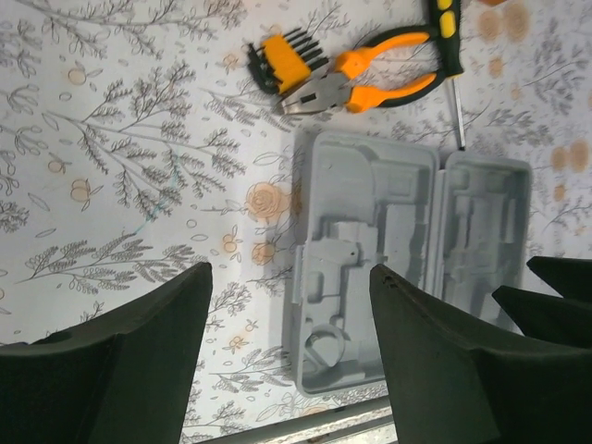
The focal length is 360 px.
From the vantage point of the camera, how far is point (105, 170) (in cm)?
22.1

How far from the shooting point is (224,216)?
0.255 metres

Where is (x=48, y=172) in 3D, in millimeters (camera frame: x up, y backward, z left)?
(32, -209, 147)

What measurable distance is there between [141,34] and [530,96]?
379 mm

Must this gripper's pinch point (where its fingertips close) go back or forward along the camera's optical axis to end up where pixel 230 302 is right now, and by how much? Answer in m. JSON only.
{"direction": "forward", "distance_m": 0.114}

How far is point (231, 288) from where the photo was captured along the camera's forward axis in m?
0.263

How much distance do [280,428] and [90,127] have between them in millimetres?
263

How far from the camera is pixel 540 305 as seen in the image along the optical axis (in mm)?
255

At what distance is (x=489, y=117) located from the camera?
1.165 ft

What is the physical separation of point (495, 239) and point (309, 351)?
0.701 feet

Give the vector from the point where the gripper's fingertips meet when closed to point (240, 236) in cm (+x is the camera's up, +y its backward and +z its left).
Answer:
(1.2, -11.2, 3.8)

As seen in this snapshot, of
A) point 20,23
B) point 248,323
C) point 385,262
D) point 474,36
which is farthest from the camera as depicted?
point 474,36

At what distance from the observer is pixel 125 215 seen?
22.9 cm

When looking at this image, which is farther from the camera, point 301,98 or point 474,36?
point 474,36

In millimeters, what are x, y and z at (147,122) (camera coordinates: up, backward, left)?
(67, -228, 96)

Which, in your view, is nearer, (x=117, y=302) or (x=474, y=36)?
(x=117, y=302)

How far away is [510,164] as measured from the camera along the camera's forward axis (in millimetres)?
345

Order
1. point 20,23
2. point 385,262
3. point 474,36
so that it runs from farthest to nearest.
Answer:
point 474,36
point 385,262
point 20,23

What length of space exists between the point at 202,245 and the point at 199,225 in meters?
0.014

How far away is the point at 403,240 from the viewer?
310 mm

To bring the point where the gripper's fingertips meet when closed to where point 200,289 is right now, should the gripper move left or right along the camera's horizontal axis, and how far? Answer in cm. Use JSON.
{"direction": "left", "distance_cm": 3.2}

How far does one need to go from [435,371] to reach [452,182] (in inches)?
11.11

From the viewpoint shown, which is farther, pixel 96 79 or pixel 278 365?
pixel 278 365

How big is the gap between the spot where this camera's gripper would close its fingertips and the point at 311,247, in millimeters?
135

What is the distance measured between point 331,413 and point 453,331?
27.1cm

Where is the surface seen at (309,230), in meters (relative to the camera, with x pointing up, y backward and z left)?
(-0.003, -0.269, -0.008)

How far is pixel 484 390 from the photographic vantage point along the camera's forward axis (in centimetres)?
6.1
